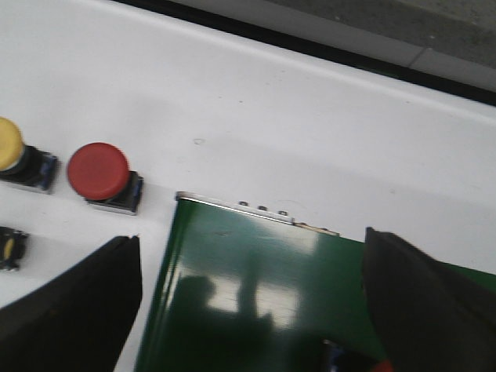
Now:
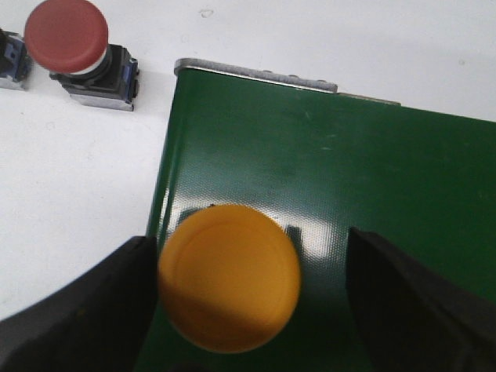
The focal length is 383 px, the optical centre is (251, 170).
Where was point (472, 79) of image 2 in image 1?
[401, 204]
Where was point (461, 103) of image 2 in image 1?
[393, 223]
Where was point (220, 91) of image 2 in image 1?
[208, 218]
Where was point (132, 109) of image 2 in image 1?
[135, 214]
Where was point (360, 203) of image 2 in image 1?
[307, 310]
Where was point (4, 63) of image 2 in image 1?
[37, 176]
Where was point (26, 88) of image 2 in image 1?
[50, 193]
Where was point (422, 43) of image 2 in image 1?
[364, 174]
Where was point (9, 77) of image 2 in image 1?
[38, 186]
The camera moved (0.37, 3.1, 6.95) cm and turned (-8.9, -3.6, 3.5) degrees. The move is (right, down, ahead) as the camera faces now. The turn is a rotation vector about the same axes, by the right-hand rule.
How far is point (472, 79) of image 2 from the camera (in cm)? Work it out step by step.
In image 1: (401, 204)
Lens distortion: small
With the camera's turn undone = (401, 204) rotated by (8.9, 3.6, -3.5) degrees = (430, 134)
Disparity in y = 134 - 79 = 55 px
Pixels from centre = 134 - 170 = -36 px
Depth = (focal length · move down - pixels from centre · move ahead) / disparity = (383 · 3.1 - (-36) · 6.95) / 55 = (1187.3 - (-250.2)) / 55 = 1437.5 / 55 = 26.1 cm
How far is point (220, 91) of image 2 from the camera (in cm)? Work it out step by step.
In image 1: (208, 218)
Lens distortion: small
With the camera's turn undone = (208, 218) rotated by (8.9, 3.6, -3.5) degrees = (234, 160)
Disparity in y = 160 - 91 = 69 px
Pixels from centre = 160 - 170 = -10 px
Depth = (focal length · move down - pixels from centre · move ahead) / disparity = (383 · 3.1 - (-10) · 6.95) / 69 = (1187.3 - (-69.5)) / 69 = 1256.8 / 69 = 18.2 cm
